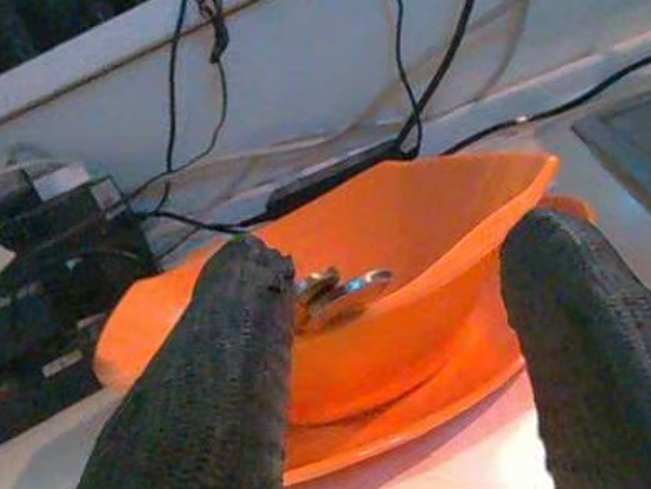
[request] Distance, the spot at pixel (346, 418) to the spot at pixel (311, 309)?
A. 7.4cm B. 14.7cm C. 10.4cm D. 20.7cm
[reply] C
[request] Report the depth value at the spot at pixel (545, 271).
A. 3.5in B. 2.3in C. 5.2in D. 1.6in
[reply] A
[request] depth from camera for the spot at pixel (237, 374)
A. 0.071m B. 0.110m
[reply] A
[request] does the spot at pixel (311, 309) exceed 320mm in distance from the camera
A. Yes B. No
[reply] B
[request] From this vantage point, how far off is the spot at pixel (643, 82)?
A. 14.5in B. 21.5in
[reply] B
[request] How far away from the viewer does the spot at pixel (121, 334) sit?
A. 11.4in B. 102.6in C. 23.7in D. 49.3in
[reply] A
